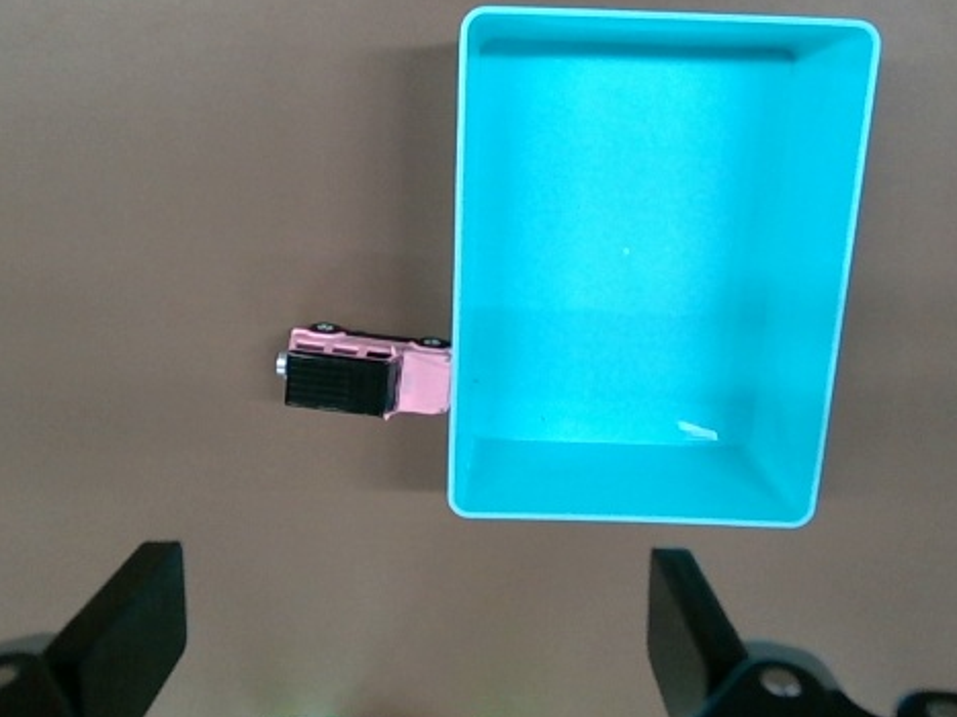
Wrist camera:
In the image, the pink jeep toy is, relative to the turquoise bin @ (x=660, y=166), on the left.
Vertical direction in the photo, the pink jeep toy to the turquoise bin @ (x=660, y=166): up.
